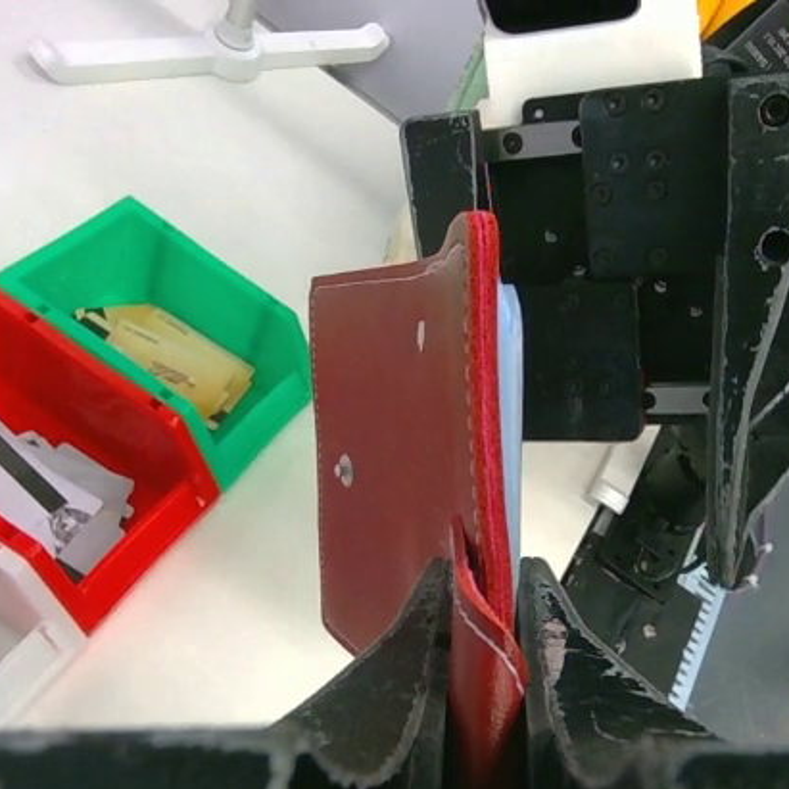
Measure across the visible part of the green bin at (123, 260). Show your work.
Actual size ≈ 18.1 cm
Edges: (71, 232), (284, 423)
Size in the image = √((284 - 71)² + (423 - 232)²) = 286 px
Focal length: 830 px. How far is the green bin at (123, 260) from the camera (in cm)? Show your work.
Depth = focal length · actual size / size in the image = 830 · 18.1 / 286 = 52.5 cm
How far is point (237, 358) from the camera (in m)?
0.61
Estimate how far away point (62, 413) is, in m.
0.53
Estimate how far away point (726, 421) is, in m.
0.19
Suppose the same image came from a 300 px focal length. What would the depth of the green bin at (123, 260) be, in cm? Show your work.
Depth = focal length · actual size / size in the image = 300 · 18.1 / 286 = 19.0 cm
